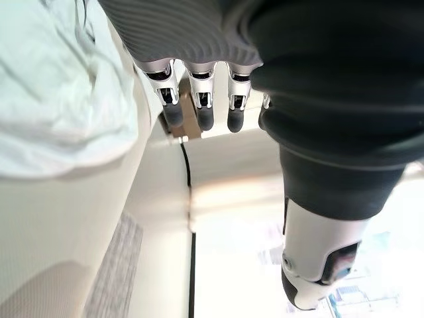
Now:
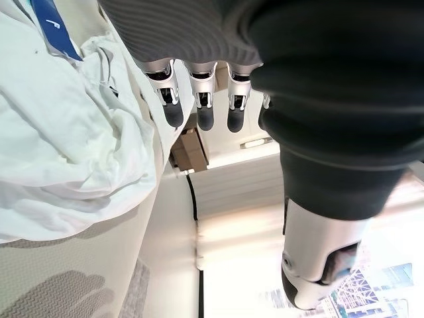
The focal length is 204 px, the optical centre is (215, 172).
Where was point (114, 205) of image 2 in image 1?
[92, 153]
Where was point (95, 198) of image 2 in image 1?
[70, 142]
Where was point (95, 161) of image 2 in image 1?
[66, 103]
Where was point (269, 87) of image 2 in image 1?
on the gripper
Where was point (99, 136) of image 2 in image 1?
[73, 81]
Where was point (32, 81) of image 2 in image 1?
out of view
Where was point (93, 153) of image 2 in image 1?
[64, 96]
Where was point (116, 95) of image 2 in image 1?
[93, 40]
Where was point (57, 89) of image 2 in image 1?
[24, 25]
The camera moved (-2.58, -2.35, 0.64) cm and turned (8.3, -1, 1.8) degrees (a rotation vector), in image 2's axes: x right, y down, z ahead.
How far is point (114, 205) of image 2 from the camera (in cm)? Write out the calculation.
Match in image 1: (92, 153)
Lens distortion: small
With the camera's turn undone = (92, 153) rotated by (-8.3, 1, -1.8) degrees = (97, 186)
Disparity in y = 186 - 205 = -19 px
Pixels from centre = 186 - 172 = 14 px
Depth = (focal length × move down - pixels from centre × move ahead) / disparity = (204 × (-2.35) - 14 × 0.64) / (-19) = (-479.4 - 8.96) / (-19) = -488.36 / (-19) = 25.7 cm
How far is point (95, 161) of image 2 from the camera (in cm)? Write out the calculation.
Match in image 1: (66, 103)
Lens distortion: small
With the camera's turn undone = (66, 103) rotated by (-8.3, 1, -1.8) degrees = (75, 140)
Disparity in y = 140 - 161 = -21 px
Pixels from centre = 140 - 172 = -32 px
Depth = (focal length × move down - pixels from centre × move ahead) / disparity = (204 × (-2.35) - (-32) × 0.64) / (-21) = (-479.4 - (-20.48)) / (-21) = -458.92 / (-21) = 21.9 cm
